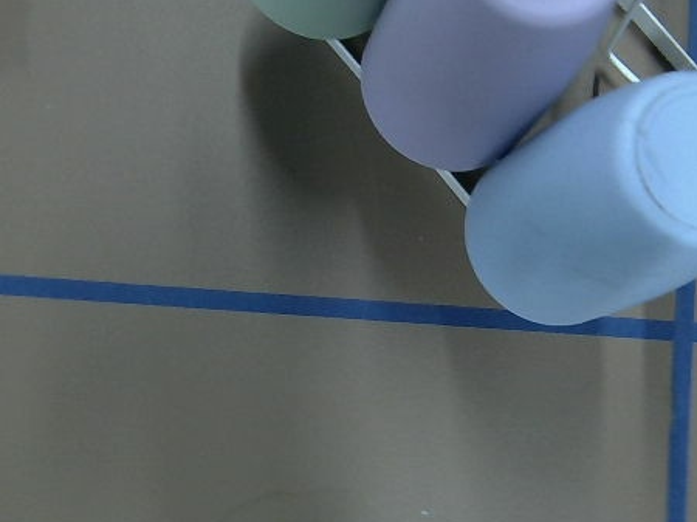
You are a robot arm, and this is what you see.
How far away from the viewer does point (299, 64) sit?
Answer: around 14.4 in
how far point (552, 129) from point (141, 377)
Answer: around 8.9 in
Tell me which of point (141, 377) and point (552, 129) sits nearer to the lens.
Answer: point (552, 129)
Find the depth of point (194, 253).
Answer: around 14.1 in
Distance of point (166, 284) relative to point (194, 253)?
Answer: around 0.8 in
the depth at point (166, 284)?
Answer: around 14.0 in
